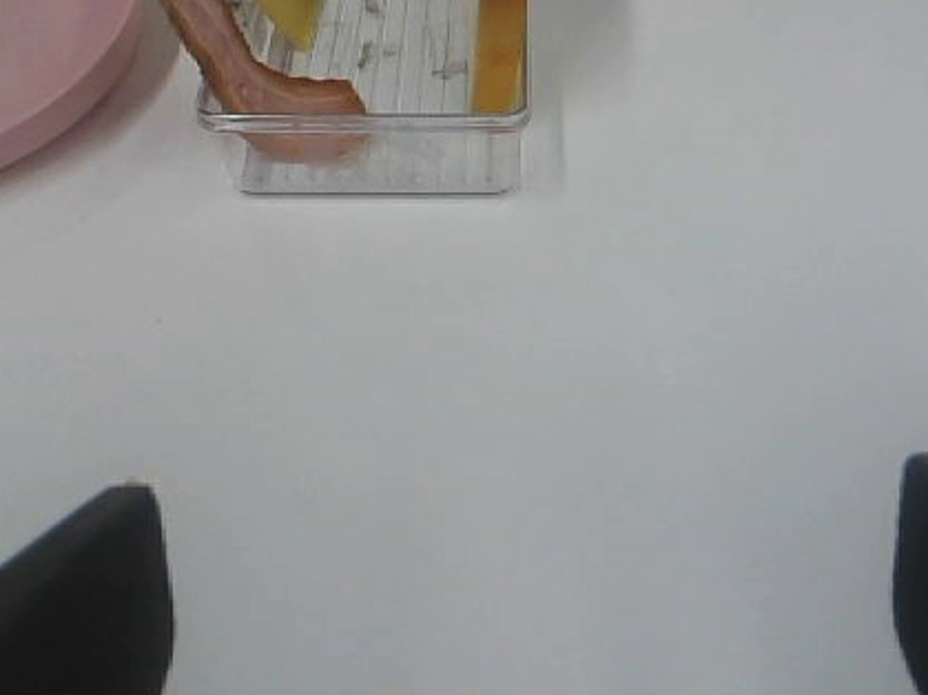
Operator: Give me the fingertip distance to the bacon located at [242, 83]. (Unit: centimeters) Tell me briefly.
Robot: The bacon located at [242, 83] is located 36.5 centimeters from the end effector's fingertips.
